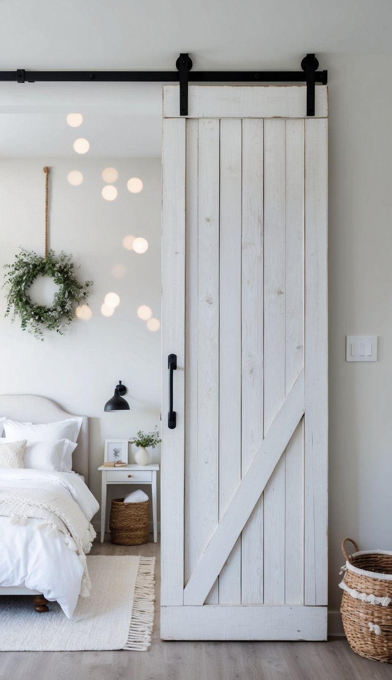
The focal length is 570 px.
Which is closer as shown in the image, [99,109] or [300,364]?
[300,364]

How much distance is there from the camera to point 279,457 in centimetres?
252

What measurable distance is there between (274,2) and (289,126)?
1.59ft

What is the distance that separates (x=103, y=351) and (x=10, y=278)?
0.92m

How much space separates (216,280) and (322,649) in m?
1.64

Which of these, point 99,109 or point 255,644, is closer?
point 255,644

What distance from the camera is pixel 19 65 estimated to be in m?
2.69

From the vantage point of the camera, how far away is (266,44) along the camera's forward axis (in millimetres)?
2543

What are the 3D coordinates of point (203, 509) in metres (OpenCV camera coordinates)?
(0.03, 0.74, 2.52)

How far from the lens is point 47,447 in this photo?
13.1ft

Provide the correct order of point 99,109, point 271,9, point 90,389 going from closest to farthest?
point 271,9
point 99,109
point 90,389

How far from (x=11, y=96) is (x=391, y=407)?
2.36 m

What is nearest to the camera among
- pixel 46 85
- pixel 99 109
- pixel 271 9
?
pixel 271 9

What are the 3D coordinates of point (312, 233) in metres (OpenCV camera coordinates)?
(0.51, -0.47, 2.54)

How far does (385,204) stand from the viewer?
2.65 meters

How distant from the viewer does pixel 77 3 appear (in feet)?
7.66

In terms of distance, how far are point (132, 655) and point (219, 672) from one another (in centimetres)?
39

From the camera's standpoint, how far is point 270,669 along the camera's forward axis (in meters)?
2.27

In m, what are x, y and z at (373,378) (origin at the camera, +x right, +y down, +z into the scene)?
(0.82, 0.18, 2.65)

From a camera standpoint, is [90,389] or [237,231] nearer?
[237,231]

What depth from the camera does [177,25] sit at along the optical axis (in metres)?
2.44

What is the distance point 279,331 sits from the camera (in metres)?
2.54

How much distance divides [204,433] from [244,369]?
33 cm
